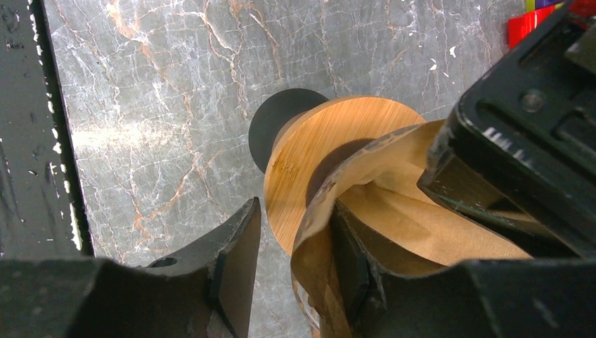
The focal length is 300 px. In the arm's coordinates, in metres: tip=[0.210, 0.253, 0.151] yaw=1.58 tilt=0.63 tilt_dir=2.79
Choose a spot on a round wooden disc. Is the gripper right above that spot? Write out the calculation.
Round wooden disc: pixel (353, 120)
Where the gripper would land: (292, 202)
Offset right in the picture ≈ 0.030 m
Offset up in the picture ≈ 0.040 m
Picture right, in the arm's axes = (cos(yaw), sin(yaw)) = (cos(1.58), sin(1.58)) = (-0.009, 1.000)
Picture up, in the arm's axes = (-sin(yaw), cos(yaw)) = (-1.000, -0.009)
Move = offset right · picture right + offset up · picture up = 0.030 · (-0.009, 1.000) + 0.040 · (-1.000, -0.009) = (-0.040, 0.030) m
New position = tip + move = (0.210, 0.253) + (-0.040, 0.030) = (0.170, 0.283) m
Distance to move = √((-0.040)² + 0.030²) = 0.050 m
Lined up (within 0.02 m)? 0.050 ≥ 0.02, so no
